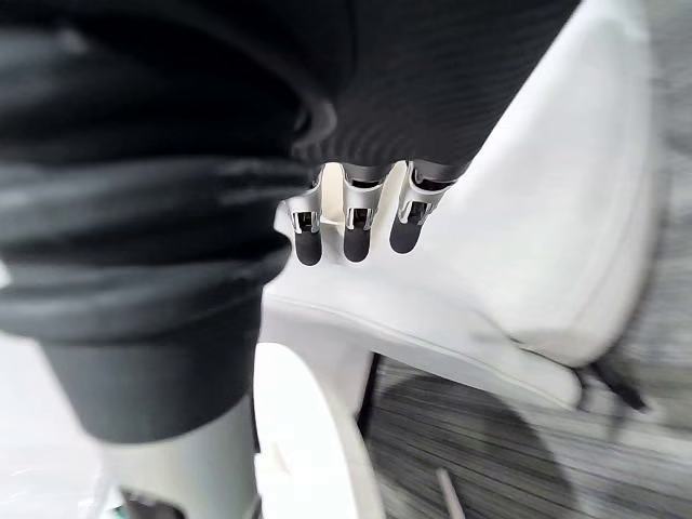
measured depth of the point at [383, 130] ... 7 centimetres
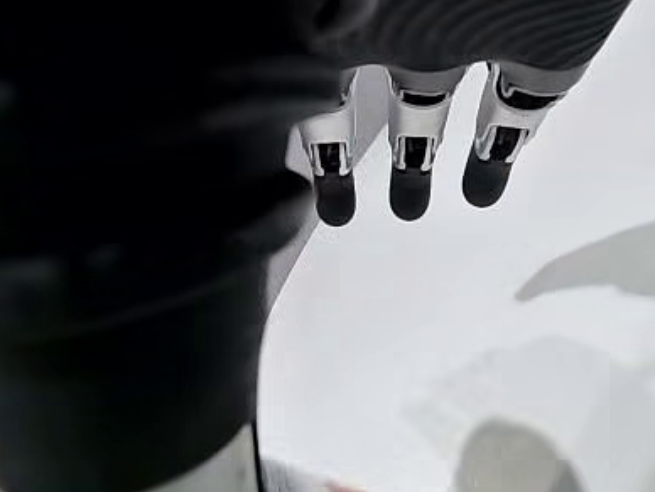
measured depth of the point at [485, 24] ... 7 centimetres
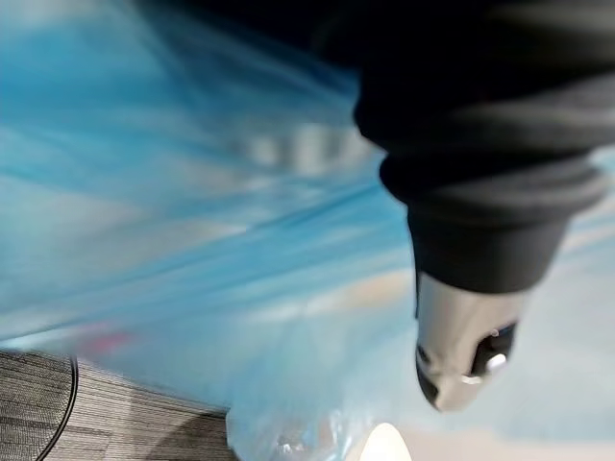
measured depth of the point at [454, 277] ... 8 centimetres
